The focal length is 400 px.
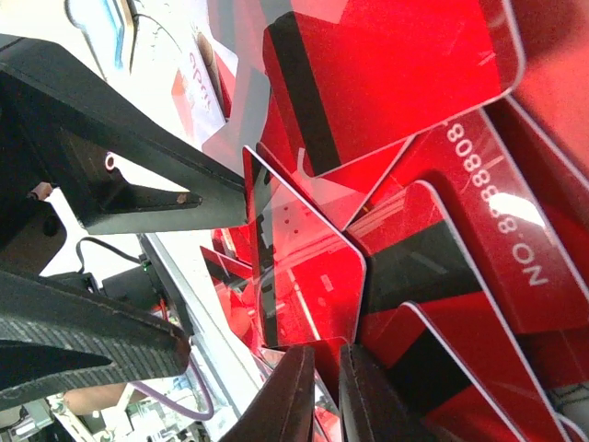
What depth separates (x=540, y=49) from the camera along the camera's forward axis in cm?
3.8

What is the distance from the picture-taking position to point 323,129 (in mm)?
72

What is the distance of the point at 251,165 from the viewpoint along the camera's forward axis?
112 mm

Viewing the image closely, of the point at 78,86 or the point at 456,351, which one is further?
the point at 78,86

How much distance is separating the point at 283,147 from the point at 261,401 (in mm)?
53

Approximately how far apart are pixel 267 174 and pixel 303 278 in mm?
28

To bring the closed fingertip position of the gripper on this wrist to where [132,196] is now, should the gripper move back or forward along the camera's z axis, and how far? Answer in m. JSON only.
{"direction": "forward", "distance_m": 0.052}

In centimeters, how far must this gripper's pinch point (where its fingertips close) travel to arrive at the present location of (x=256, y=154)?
5.8

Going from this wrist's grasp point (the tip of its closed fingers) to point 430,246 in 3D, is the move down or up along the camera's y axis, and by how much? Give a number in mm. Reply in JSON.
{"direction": "up", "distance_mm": 31}

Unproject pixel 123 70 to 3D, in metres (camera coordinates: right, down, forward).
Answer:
(-0.109, -0.097, 0.263)

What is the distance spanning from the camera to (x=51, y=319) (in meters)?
0.081

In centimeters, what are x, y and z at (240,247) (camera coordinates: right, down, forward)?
(-2.0, 1.0, 15.3)

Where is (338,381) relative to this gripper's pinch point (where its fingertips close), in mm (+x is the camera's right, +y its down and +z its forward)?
(2, 6, 4)

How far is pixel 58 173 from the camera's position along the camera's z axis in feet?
0.455

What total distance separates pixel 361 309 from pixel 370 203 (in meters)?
0.024

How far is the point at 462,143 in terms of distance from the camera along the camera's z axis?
4.9 centimetres

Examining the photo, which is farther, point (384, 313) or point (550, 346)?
point (384, 313)

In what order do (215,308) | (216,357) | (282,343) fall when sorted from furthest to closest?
(216,357)
(215,308)
(282,343)

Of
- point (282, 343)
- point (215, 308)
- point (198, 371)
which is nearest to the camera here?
point (282, 343)

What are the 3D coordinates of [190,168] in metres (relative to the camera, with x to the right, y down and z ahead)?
(-0.030, -0.015, 0.117)

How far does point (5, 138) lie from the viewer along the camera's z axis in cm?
12.7

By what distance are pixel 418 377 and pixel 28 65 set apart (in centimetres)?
12.9

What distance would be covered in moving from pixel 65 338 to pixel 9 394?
34mm

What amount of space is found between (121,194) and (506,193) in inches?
5.39

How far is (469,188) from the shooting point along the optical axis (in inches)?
1.96

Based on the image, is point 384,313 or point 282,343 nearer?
point 384,313

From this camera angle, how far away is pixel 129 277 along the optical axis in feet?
1.588
